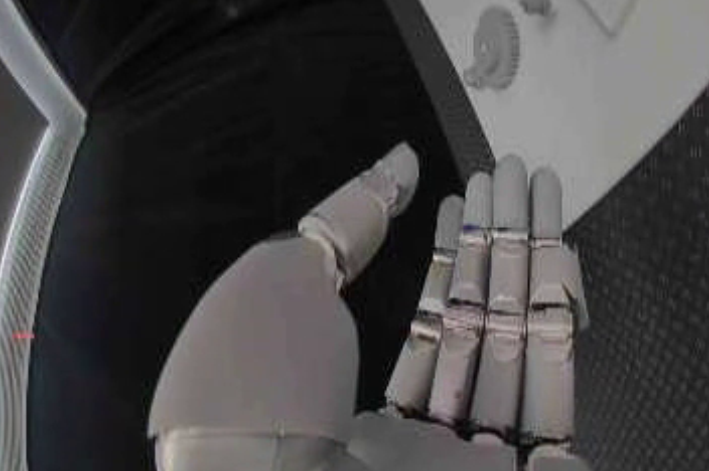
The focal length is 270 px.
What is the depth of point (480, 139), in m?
0.319
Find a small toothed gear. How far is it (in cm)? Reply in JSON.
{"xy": [496, 37], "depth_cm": 19.9}
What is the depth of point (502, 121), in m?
0.253
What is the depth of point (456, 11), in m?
0.277
